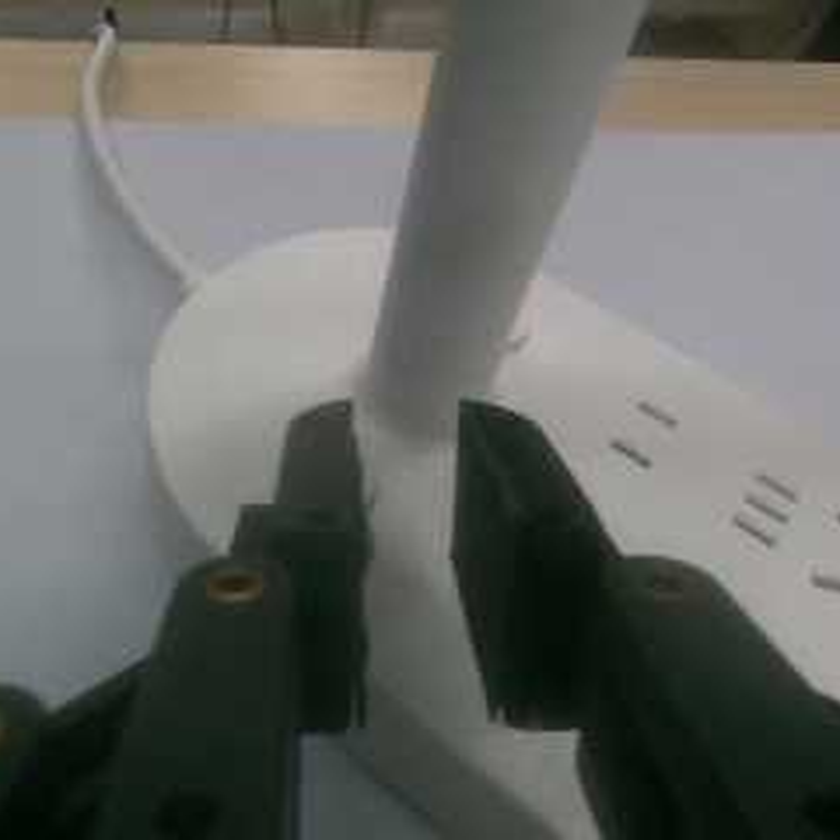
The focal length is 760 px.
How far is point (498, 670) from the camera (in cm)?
7.9
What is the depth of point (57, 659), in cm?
13.7
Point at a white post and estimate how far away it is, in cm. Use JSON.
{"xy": [530, 57], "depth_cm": 8.5}
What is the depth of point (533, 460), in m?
0.087
